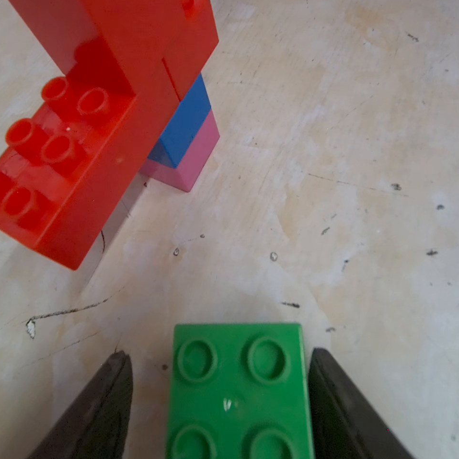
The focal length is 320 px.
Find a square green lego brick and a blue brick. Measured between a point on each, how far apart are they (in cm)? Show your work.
Square green lego brick: pixel (240, 429), depth: about 7.2 cm
Blue brick: pixel (186, 123), depth: about 12.4 cm
Offset in the image plane: about 7.6 cm
Depth offset = 12.4 - 7.2 = 5.2 cm
Distance = sqrt(offset in the image plane^2 + depth offset^2) = sqrt(7.6^2 + 5.2^2) = 9.2 cm
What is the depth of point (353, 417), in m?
0.070
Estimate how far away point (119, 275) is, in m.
0.132
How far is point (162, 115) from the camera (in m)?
0.105
